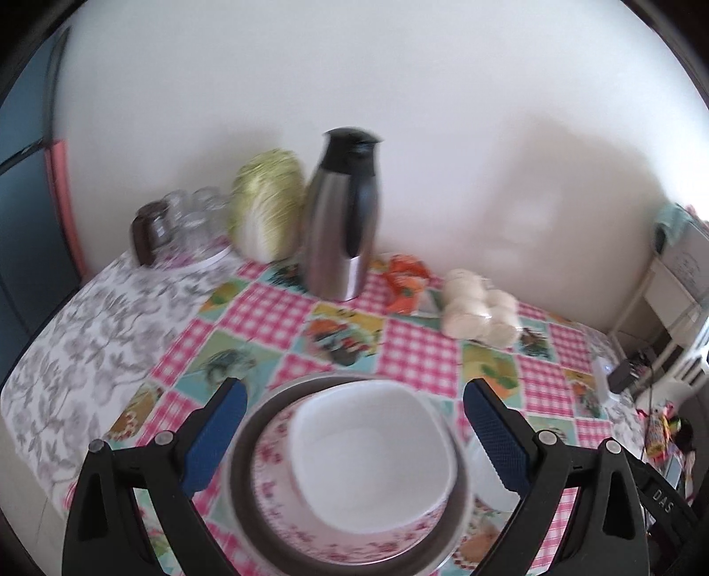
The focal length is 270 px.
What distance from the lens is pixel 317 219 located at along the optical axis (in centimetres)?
38.7

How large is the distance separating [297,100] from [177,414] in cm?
58.2

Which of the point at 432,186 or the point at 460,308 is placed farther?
the point at 432,186

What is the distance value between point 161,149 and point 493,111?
2.682ft

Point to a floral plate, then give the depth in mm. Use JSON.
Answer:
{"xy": [274, 478], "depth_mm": 204}

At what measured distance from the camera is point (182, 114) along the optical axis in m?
0.46

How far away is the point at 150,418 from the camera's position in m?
0.25

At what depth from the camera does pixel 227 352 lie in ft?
1.14

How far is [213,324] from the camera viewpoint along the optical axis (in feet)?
1.23

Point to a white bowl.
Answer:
(368, 447)

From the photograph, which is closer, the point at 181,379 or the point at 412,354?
the point at 181,379

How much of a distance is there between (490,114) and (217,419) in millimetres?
582

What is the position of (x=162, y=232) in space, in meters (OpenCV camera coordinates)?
(-0.407, -0.155, 0.461)

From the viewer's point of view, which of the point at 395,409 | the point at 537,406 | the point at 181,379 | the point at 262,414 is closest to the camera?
the point at 395,409

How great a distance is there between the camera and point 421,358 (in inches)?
15.42

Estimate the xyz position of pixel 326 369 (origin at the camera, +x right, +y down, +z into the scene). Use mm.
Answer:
(-36, 86, 356)

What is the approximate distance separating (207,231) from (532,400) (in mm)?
658

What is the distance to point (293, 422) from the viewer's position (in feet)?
0.54

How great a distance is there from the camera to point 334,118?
44.5 cm

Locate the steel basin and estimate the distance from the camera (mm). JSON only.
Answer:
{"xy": [241, 469], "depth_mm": 190}
